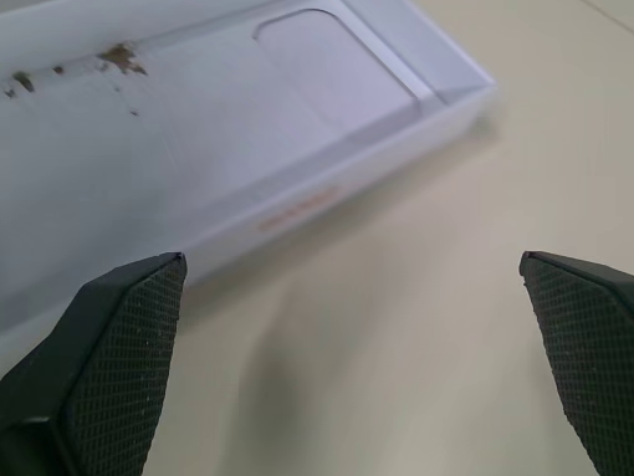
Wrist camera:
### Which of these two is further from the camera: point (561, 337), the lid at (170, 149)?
lid at (170, 149)

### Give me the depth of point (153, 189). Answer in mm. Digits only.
161

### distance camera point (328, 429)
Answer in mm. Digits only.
135

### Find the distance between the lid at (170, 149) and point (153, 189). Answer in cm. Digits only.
1.8

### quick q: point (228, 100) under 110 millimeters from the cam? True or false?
false

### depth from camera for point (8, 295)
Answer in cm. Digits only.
13.4

